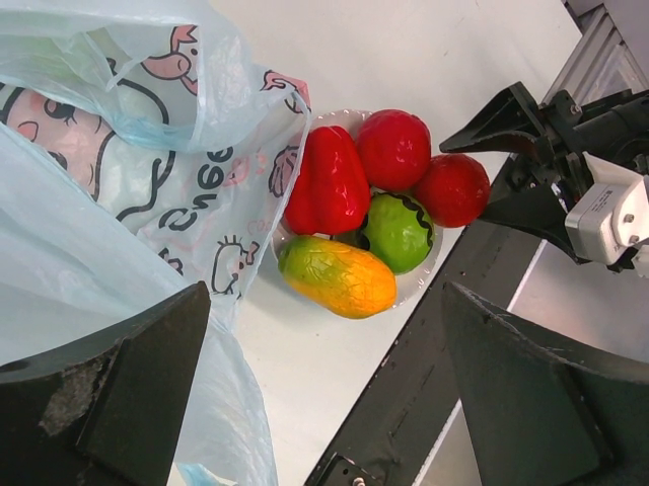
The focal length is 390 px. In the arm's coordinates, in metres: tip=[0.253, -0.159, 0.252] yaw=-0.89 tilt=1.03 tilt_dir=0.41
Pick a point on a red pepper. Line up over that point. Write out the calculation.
Red pepper: at (330, 197)
Spot straight below the gripper: (226, 280)
Gap right in the image ≈ 0.076 m
Gap up in the image ≈ 0.068 m
Image right, in the arm's axes = (cos(yaw), sin(yaw)) = (cos(-0.89), sin(-0.89)) = (0.629, -0.777)
Image up, in the arm's axes = (-sin(yaw), cos(yaw)) = (0.777, 0.629)
Move = gap right * image right + gap up * image up = 0.076 * (0.629, -0.777) + 0.068 * (0.777, 0.629) = (0.101, -0.016) m
Target = tip + move = (0.253, -0.159) + (0.101, -0.016) = (0.354, -0.175) m
Length of the move = sqrt(0.101^2 + (-0.016)^2) = 0.102 m
Already lined up (within 0.02 m)? 0.102 >= 0.02, so no
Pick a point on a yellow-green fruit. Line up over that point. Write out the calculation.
Yellow-green fruit: at (339, 275)
Spot straight below the gripper: (226, 280)
Gap right in the image ≈ 0.084 m
Gap up in the image ≈ 0.003 m
Image right, in the arm's axes = (cos(yaw), sin(yaw)) = (cos(-0.89), sin(-0.89)) = (0.629, -0.777)
Image up, in the arm's axes = (-sin(yaw), cos(yaw)) = (0.777, 0.629)
Move = gap right * image right + gap up * image up = 0.084 * (0.629, -0.777) + 0.003 * (0.777, 0.629) = (0.055, -0.063) m
Target = tip + move = (0.253, -0.159) + (0.055, -0.063) = (0.308, -0.222) m
Length of the move = sqrt(0.055^2 + (-0.063)^2) = 0.084 m
Already lined up (within 0.02 m)? 0.084 >= 0.02, so no
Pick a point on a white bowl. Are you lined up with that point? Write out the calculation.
White bowl: at (348, 118)
Spot straight below the gripper: (226, 280)
Gap right in the image ≈ 0.118 m
Gap up in the image ≈ 0.160 m
Image right, in the arm's axes = (cos(yaw), sin(yaw)) = (cos(-0.89), sin(-0.89)) = (0.629, -0.777)
Image up, in the arm's axes = (-sin(yaw), cos(yaw)) = (0.777, 0.629)
Move = gap right * image right + gap up * image up = 0.118 * (0.629, -0.777) + 0.160 * (0.777, 0.629) = (0.199, 0.009) m
Target = tip + move = (0.253, -0.159) + (0.199, 0.009) = (0.452, -0.150) m
Length of the move = sqrt(0.199^2 + 0.009^2) = 0.199 m
Lined up (within 0.02 m)? 0.199 >= 0.02, so no
